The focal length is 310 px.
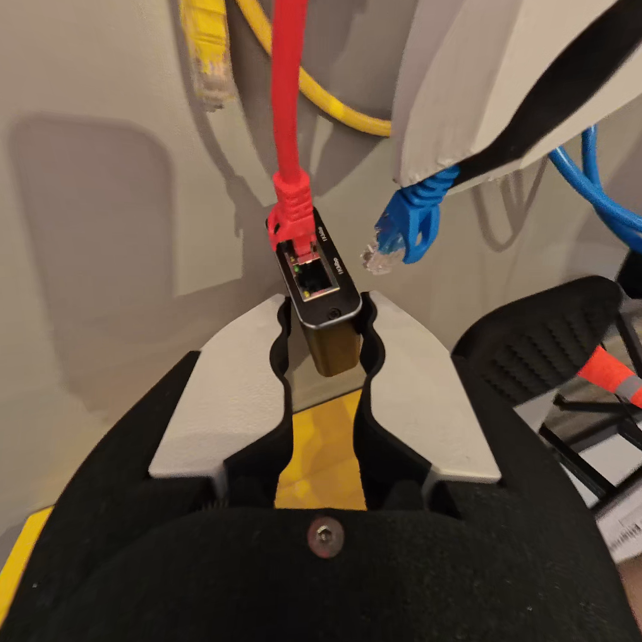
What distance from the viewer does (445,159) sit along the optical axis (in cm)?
6.4

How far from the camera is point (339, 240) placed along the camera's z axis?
16.5cm

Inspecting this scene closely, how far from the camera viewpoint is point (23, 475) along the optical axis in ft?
0.562

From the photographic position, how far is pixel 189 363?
0.089 metres

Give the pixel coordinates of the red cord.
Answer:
(289, 105)

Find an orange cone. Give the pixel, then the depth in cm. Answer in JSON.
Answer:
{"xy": [634, 392], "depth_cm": 132.7}

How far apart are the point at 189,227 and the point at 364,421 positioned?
0.368ft

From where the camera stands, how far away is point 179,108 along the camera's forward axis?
114 mm

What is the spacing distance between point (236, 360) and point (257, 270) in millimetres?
77

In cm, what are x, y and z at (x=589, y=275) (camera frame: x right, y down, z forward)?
(23.7, -4.0, 26.9)

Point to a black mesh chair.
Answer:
(547, 337)

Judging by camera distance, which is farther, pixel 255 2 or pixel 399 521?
pixel 255 2

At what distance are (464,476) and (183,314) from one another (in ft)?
0.457

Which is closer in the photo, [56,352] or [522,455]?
[522,455]

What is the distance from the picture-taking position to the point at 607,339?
1.898 m

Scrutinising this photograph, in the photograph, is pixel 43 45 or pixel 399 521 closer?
pixel 399 521

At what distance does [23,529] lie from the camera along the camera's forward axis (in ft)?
0.587

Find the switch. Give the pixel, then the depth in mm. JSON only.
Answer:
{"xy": [320, 287], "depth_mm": 105}

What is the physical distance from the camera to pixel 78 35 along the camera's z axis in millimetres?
97

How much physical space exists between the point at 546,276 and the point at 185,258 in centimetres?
26.5

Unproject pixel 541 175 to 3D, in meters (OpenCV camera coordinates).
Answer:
(0.138, -0.091, 0.191)
